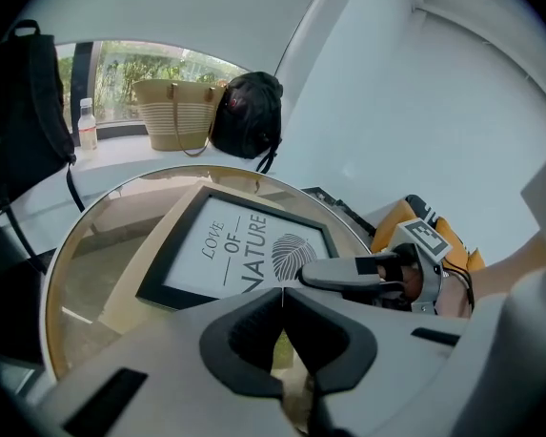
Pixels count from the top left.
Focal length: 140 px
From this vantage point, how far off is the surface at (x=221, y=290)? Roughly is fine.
11 centimetres
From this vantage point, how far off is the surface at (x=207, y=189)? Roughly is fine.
20 centimetres
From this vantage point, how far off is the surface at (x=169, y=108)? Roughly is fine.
37 centimetres
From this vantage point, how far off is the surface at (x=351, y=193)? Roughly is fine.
154 centimetres
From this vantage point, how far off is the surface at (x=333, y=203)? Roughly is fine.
164 centimetres
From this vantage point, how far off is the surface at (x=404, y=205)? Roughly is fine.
94 centimetres
